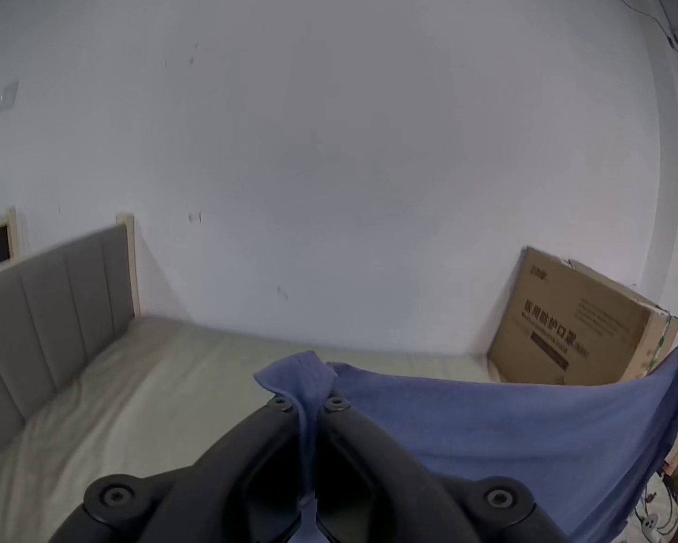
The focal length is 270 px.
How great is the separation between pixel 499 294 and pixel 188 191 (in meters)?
1.236

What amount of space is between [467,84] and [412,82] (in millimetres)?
210

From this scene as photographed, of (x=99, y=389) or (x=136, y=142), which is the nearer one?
(x=99, y=389)

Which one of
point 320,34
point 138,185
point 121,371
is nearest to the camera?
point 121,371

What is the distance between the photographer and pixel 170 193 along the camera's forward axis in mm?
786

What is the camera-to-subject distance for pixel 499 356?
1.011 m

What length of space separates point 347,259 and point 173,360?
0.653 meters

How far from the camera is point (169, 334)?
81.4cm

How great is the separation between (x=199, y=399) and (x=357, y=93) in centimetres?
100.1

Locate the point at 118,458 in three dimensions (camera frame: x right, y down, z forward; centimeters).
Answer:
(-44.7, 40.1, 34.7)

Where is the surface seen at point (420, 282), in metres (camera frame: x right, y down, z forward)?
(0.292, 0.038, 0.955)

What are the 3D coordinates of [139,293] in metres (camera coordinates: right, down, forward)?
(-0.789, 0.092, 0.887)

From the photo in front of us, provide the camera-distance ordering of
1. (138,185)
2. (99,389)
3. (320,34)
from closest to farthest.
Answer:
(99,389), (320,34), (138,185)

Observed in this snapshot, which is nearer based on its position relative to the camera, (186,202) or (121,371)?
(121,371)

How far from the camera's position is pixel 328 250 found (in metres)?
0.896

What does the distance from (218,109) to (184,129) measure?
0.137 meters

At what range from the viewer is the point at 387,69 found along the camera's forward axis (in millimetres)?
714

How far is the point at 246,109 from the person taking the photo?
2.382ft

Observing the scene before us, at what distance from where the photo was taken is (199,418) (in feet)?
1.769

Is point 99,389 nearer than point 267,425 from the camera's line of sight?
No

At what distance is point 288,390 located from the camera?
0.103 metres

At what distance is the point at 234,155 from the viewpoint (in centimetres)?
77.3

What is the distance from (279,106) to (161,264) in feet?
2.293
